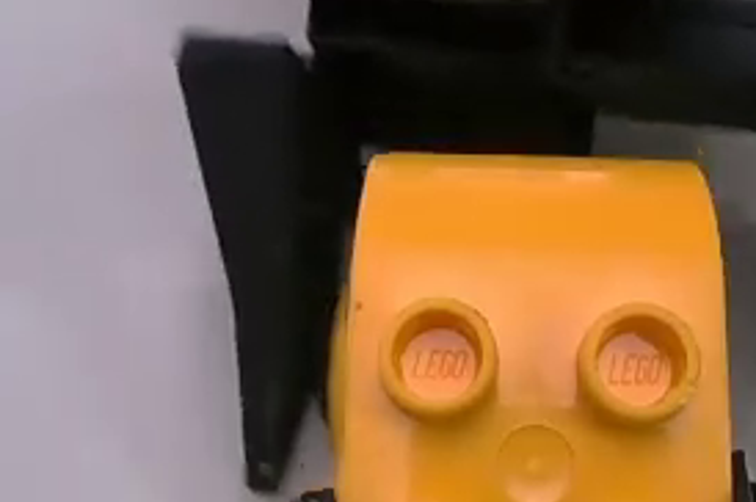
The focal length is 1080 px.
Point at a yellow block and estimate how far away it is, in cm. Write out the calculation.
Position in the image: (528, 368)
Edge pixels: (337, 485), (729, 485)
Span in pixels = 729 − 337 = 392 px
True span ≈ 3.1 cm
Depth = focal length × true span ÷ span in pixels = 1080 × 3.1 ÷ 392 = 8.5 cm
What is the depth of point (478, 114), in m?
0.207
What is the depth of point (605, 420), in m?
0.086
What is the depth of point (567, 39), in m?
0.174
